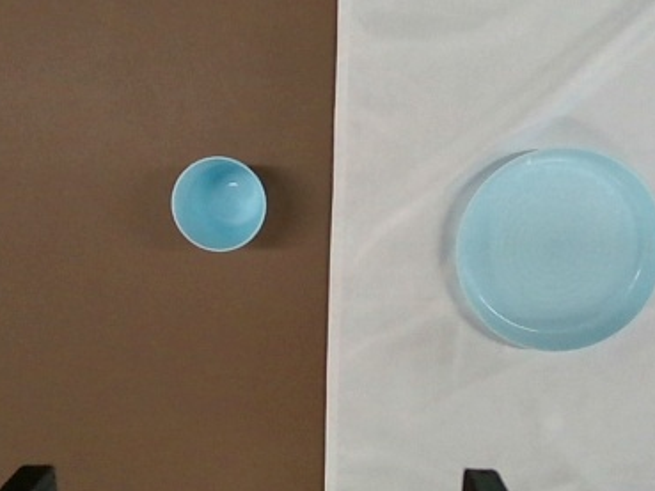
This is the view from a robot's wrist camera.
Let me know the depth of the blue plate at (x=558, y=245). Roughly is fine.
I'd say 632 millimeters.
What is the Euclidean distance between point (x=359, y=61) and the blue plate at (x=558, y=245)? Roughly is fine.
About 245 millimeters, straight-line.
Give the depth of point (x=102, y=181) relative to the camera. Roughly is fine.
Point (x=102, y=181) sits about 632 millimeters away.
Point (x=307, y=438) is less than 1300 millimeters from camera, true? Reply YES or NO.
YES.
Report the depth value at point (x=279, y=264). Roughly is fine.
Looks like 642 millimeters.
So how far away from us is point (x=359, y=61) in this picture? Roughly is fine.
It's roughly 616 millimeters from the lens.
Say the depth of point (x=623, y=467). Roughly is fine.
Maybe 664 millimeters.
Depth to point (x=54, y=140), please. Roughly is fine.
Roughly 627 millimeters.
